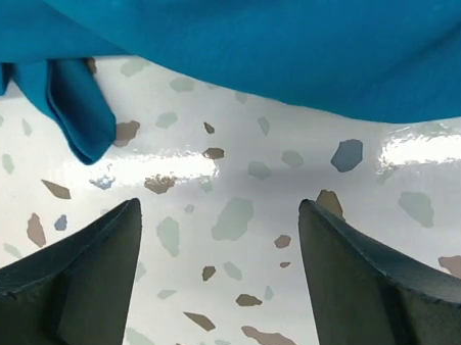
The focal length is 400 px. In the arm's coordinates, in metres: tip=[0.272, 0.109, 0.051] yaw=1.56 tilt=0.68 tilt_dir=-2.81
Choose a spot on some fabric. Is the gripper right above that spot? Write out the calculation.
Fabric: at (397, 16)
Where the gripper would land: (243, 179)
Gap right in the image ≈ 0.058 m
Gap up in the image ≈ 0.069 m
Image right, in the arm's axes = (cos(yaw), sin(yaw)) = (cos(1.56), sin(1.56)) = (0.011, 1.000)
Image up, in the arm's axes = (-sin(yaw), cos(yaw)) = (-1.000, 0.011)
Move = gap right × image right + gap up × image up = 0.058 × (0.011, 1.000) + 0.069 × (-1.000, 0.011) = (-0.068, 0.059) m
New position = tip + move = (0.272, 0.109) + (-0.068, 0.059) = (0.204, 0.168) m
Distance to move = √((-0.068)² + 0.059²) = 0.090 m
Lined up (within 0.02 m)? 0.090 ≥ 0.02, so no
